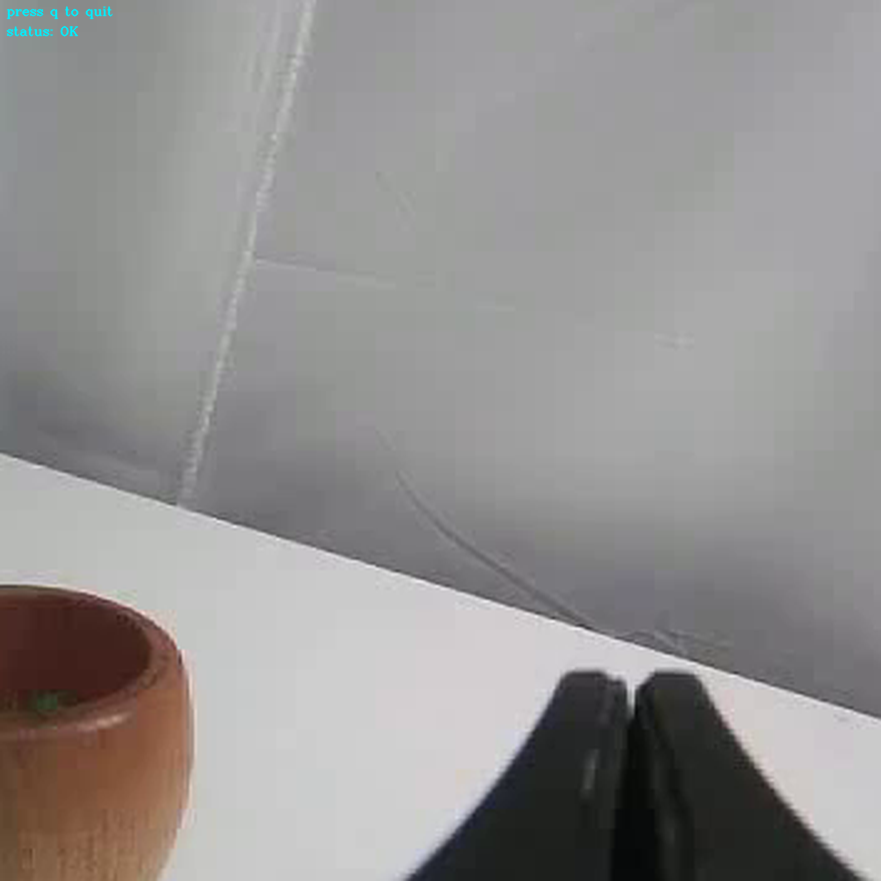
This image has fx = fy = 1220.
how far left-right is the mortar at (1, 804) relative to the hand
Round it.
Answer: left: 6in
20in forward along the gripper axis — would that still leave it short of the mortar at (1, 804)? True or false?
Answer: false
